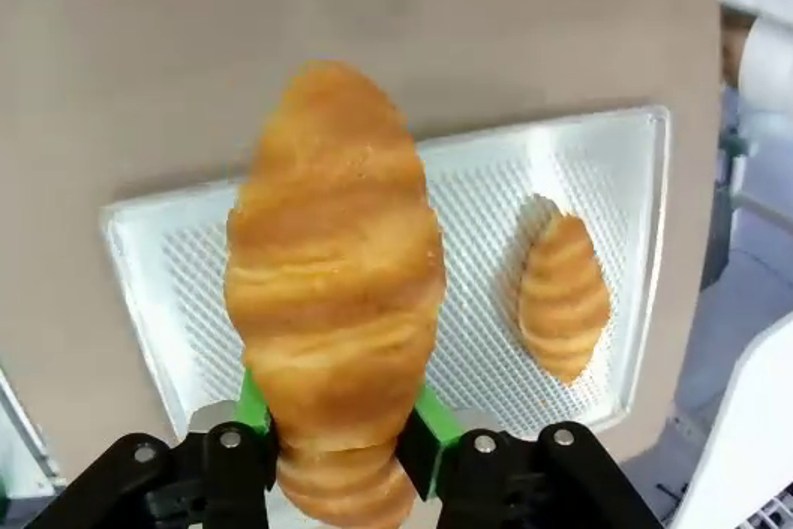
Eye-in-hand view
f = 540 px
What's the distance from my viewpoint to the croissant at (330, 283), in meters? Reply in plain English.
The croissant at (330, 283) is at a depth of 0.109 meters.

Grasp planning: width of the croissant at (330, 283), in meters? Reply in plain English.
A grasp on the croissant at (330, 283) requires a jaw opening of about 0.047 meters.

